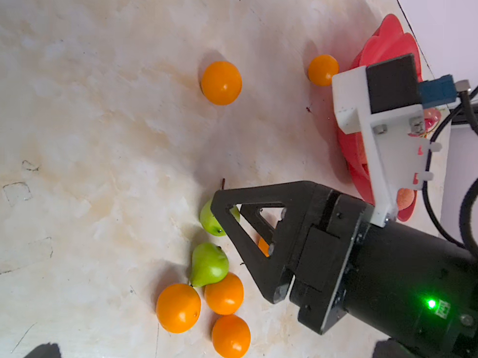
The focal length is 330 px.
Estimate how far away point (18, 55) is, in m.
0.18
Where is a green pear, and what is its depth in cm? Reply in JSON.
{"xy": [210, 262], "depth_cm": 25.0}
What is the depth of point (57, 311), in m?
0.20
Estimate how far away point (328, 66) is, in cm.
35.9
